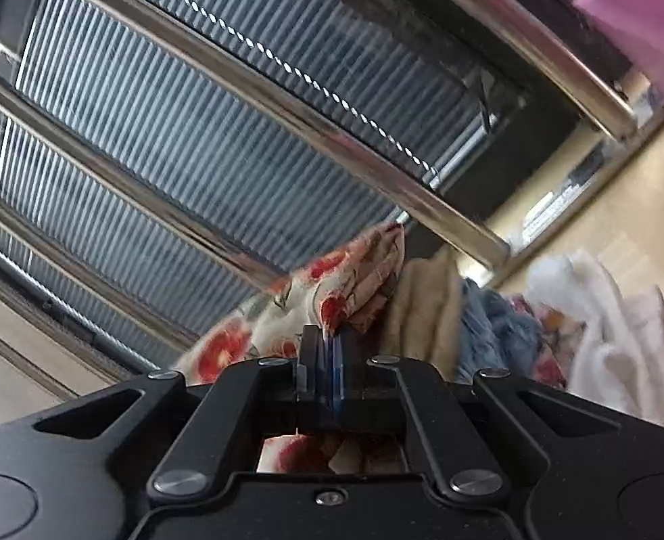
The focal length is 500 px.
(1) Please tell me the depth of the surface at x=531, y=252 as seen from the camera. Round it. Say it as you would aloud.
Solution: Thirty-three centimetres
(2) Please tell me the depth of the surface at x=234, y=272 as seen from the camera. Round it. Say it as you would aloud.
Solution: Thirty-nine centimetres
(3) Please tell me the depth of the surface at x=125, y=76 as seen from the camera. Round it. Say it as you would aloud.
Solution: Forty-three centimetres
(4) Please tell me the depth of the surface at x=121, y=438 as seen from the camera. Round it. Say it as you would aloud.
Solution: Seven centimetres
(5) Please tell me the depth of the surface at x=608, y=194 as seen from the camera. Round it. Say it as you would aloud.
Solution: Twenty-eight centimetres
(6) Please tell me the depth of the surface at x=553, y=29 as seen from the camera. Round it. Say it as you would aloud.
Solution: Thirty-two centimetres
